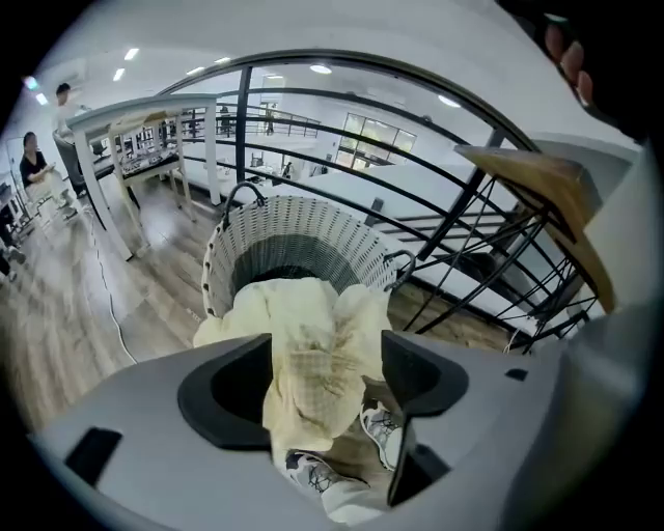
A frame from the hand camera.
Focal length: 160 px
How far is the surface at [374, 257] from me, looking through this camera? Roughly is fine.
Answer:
0.43 m
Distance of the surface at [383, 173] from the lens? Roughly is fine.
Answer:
1.87 m
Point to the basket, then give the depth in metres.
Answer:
[300, 214], 0.48 m
